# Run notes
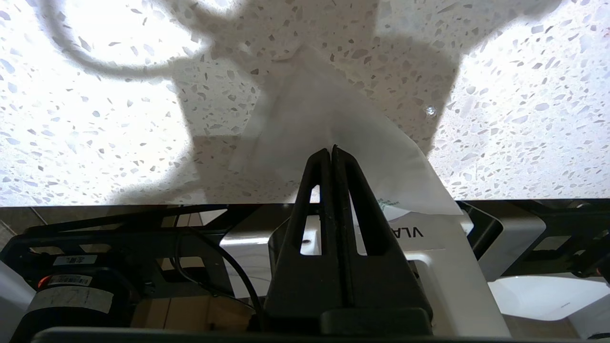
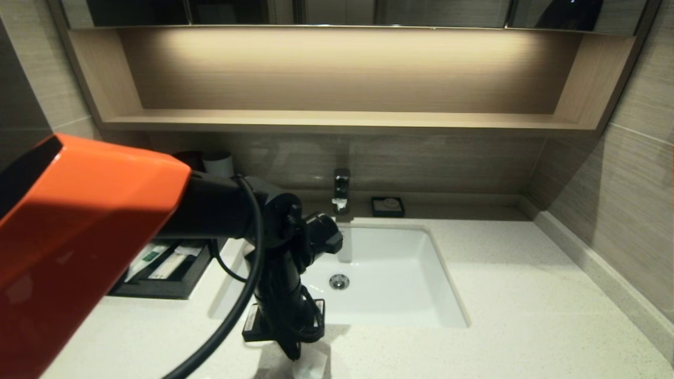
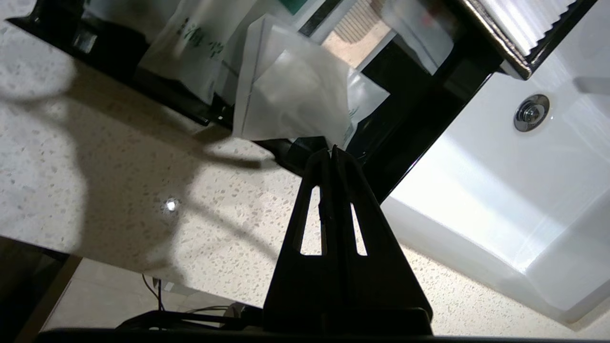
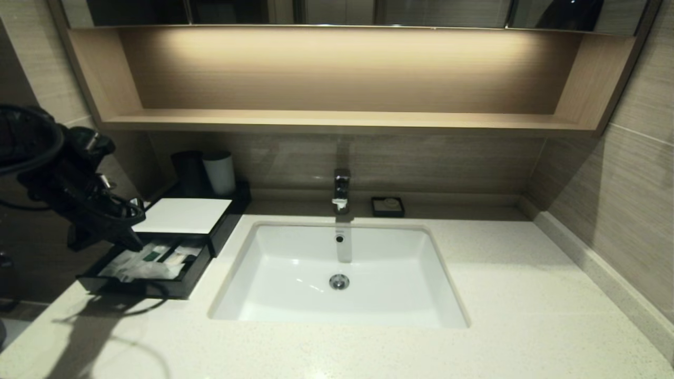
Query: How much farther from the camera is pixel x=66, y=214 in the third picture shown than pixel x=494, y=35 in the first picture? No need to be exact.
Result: 98 millimetres.
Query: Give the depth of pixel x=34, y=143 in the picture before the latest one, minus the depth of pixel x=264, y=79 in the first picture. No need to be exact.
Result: 67 millimetres.
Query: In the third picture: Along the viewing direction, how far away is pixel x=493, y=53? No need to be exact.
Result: 171 millimetres.
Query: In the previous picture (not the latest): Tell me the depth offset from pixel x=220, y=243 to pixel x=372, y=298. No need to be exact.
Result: -189 millimetres.
